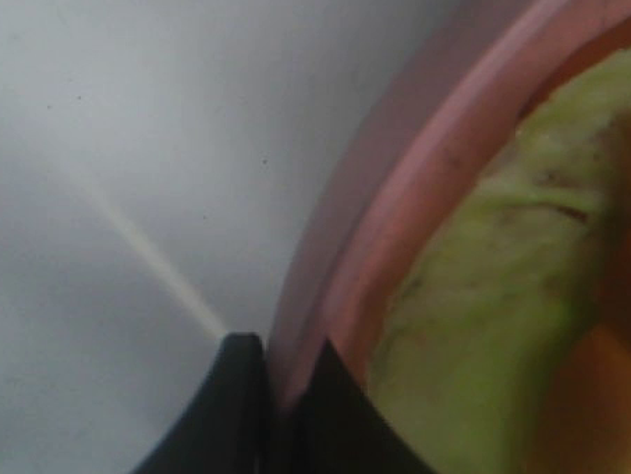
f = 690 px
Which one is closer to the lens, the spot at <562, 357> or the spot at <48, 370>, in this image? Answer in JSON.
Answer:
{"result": "spot at <562, 357>"}
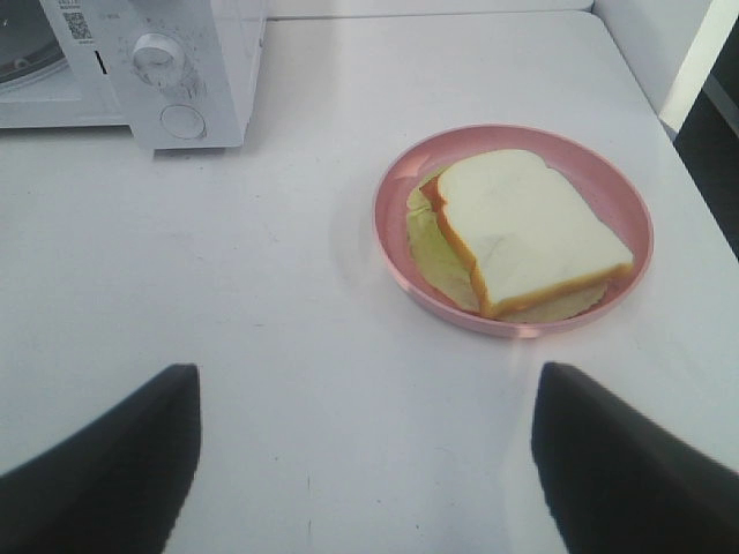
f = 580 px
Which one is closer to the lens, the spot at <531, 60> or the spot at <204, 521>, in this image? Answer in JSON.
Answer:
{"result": "spot at <204, 521>"}
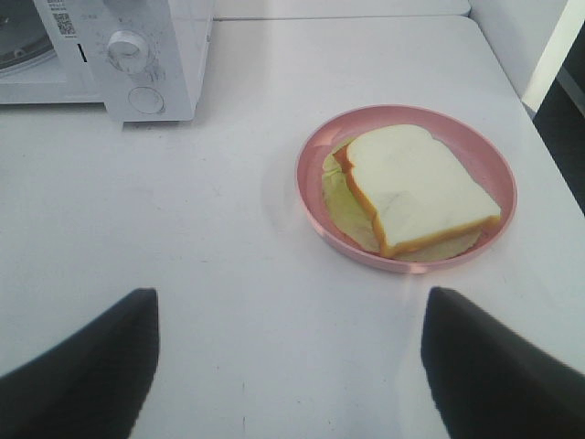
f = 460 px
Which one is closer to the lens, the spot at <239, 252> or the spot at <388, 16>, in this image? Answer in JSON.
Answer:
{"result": "spot at <239, 252>"}
